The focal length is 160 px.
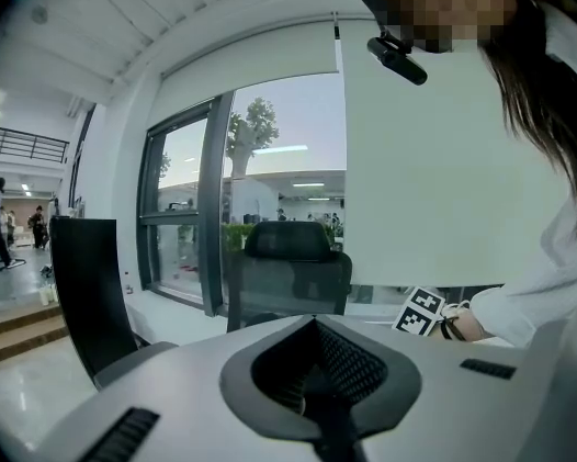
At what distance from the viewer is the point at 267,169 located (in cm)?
102.3

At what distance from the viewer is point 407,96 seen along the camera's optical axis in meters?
0.604

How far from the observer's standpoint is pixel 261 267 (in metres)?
0.709

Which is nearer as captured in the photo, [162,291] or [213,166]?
[213,166]

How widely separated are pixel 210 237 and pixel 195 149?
702mm

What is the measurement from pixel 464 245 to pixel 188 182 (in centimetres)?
180.7

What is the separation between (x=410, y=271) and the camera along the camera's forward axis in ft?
2.096

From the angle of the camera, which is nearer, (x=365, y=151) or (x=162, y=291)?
(x=365, y=151)

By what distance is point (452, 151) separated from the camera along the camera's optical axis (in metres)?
0.546

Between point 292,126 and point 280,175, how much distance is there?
1.030 ft

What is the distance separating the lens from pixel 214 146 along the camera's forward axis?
106.5cm

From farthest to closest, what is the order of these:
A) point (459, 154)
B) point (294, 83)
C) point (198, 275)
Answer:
point (198, 275) → point (294, 83) → point (459, 154)

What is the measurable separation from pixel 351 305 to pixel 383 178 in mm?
844

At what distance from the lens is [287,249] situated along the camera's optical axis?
27.49 inches

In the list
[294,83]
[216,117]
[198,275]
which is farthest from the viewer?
[198,275]

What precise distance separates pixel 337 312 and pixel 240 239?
78.7 cm

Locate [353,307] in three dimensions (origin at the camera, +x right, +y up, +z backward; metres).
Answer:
(0.440, -0.535, -1.020)

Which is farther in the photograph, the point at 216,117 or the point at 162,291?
the point at 162,291

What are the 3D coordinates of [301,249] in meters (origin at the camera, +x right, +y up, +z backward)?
(0.052, -0.078, -0.685)

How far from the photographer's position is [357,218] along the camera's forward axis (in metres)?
0.721

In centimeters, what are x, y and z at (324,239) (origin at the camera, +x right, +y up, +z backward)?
(14.3, -3.5, -65.4)

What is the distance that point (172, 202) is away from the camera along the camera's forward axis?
1.257 meters

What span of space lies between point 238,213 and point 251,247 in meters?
0.478
